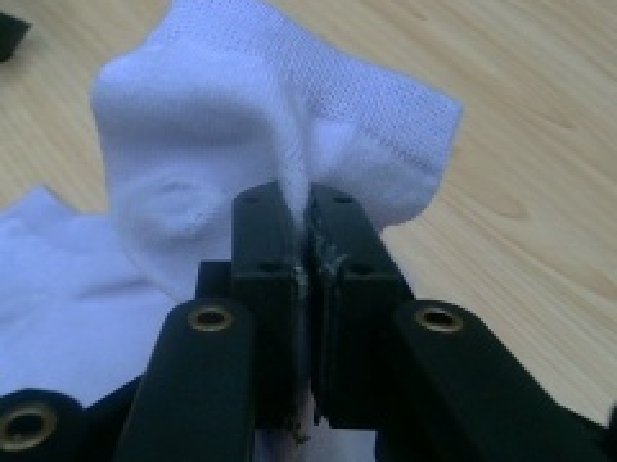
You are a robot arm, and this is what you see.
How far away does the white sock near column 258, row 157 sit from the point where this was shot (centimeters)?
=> 11
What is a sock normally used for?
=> It is worn on the foot to keep it warm and comfortable.
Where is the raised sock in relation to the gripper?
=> Pinched between its two jaws
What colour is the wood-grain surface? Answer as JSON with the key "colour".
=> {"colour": "light brown"}
